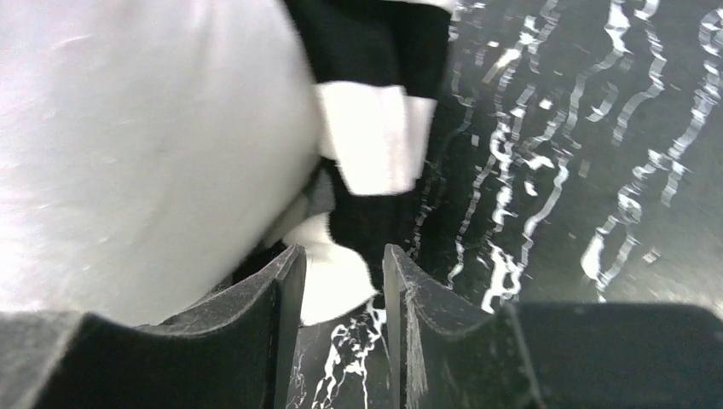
viewer distance to pixel (x=124, y=346) - 0.040 metres.
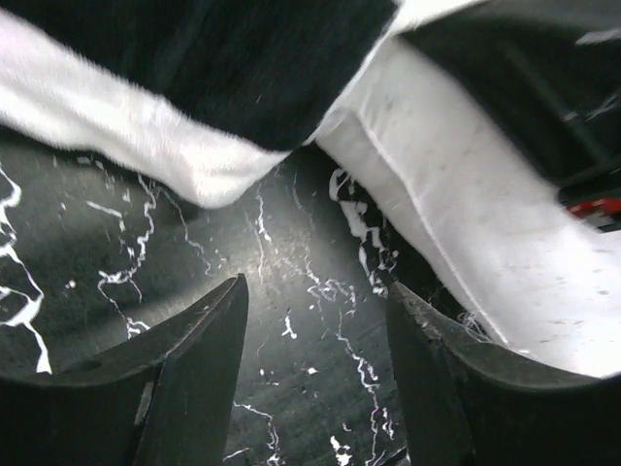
viewer distance to pixel (x=200, y=369) - 0.094 metres.
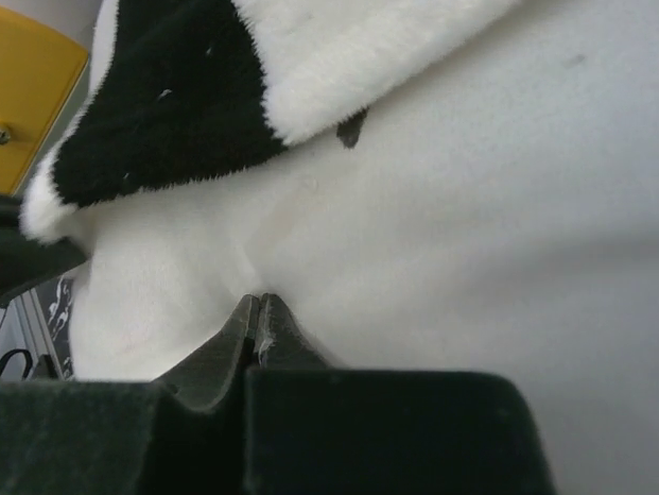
viewer distance to pixel (x=0, y=157) - 0.428 metres.
